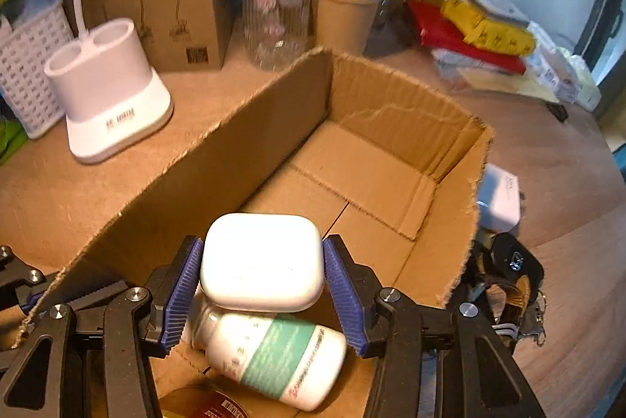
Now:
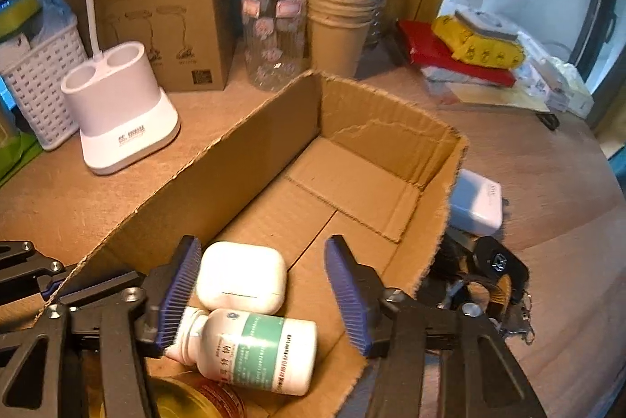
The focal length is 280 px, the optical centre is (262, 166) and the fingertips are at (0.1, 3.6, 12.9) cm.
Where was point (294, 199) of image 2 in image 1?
[301, 191]
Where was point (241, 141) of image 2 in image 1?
[242, 126]
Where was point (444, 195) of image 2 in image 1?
[470, 192]
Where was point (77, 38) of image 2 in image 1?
[62, 17]
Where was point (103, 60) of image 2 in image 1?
[90, 39]
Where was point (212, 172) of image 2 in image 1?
[208, 160]
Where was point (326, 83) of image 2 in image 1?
[337, 62]
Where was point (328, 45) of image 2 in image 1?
[336, 22]
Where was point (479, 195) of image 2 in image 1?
[498, 188]
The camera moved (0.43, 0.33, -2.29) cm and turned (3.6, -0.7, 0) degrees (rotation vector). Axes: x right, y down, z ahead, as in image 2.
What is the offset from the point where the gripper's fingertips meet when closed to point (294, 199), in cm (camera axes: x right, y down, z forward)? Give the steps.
Same point in image 1: (301, 191)
Lens distortion: small
Without the rotation = (301, 191) rotated by (-3.6, 0.7, 0) degrees = (305, 209)
Shift in x = 305 − 294 = 11 px
Pixels from centre = 305 − 262 = 43 px
Depth = (focal length × move right − pixels from centre × move ahead) ÷ shift = (280 × 0.43 − 43 × (-2.29)) ÷ 11 = (120.4 − (-98.47)) ÷ 11 = 218.87 ÷ 11 = 19.9 cm
Right of the camera = (x − centre x) × depth ÷ focal length = (294 − 262) × 19.9 ÷ 280 = 2.3 cm
Down from the camera = (y − centre y) × depth ÷ focal length = (199 − 166) × 19.9 ÷ 280 = 2.3 cm
Offset = (right, down, depth) − fingertips = (2.3, 2.3, 19.9) − (0.1, 3.6, 12.9) = (2.2, -1.3, 7.0) cm
If I closed now, would that point be between the fingertips? no
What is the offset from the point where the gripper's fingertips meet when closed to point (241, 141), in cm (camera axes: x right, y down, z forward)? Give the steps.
Same point in image 1: (242, 126)
Lens distortion: small
Without the rotation = (242, 126) rotated by (-3.6, 0.7, 0) degrees = (246, 144)
Shift in x = 246 − 241 = 5 px, too small to triangulate
Estimated depth ≈ 17.2 cm
Right of the camera = (x − centre x) × depth ÷ focal length = (241 − 262) × 17.2 ÷ 280 = -1.3 cm
Down from the camera = (y − centre y) × depth ÷ focal length = (141 − 166) × 17.2 ÷ 280 = -1.5 cm
Offset = (right, down, depth) − fingertips = (-1.3, -1.5, 17.2) − (0.1, 3.6, 12.9) = (-1.4, -5.1, 4.3) cm
If I closed now, would that point be between the fingertips? no
